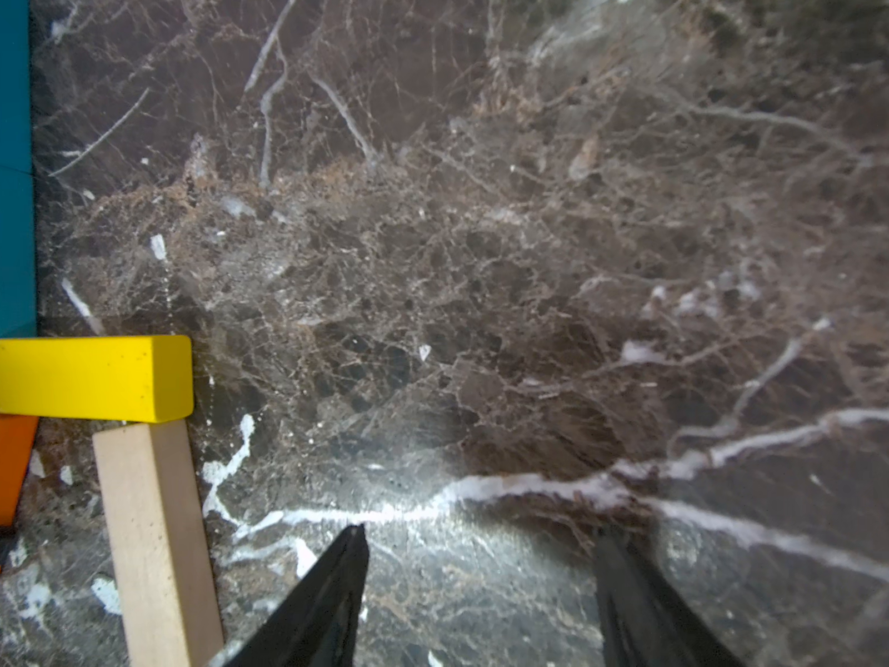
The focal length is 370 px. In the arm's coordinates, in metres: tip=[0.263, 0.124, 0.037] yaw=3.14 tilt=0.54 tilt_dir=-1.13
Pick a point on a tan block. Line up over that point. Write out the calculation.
Tan block: pixel (154, 537)
Where the gripper would land: (501, 504)
Offset right in the image ≈ -0.129 m
Offset up in the image ≈ -0.019 m
Image right, in the arm's axes = (cos(yaw), sin(yaw)) = (cos(3.14), sin(3.14)) = (-1.000, 0.002)
Image up, in the arm's axes = (-sin(yaw), cos(yaw)) = (-0.002, -1.000)
Move = offset right · image right + offset up · image up = -0.129 · (-1.000, 0.002) + (-0.019) · (-0.002, -1.000) = (0.129, 0.019) m
New position = tip + move = (0.263, 0.124) + (0.129, 0.019) = (0.392, 0.143) m
Length of the move = √(0.129² + 0.019²) = 0.130 m
Lined up to begin with (within 0.02 m)? 0.130 ≥ 0.02, so no
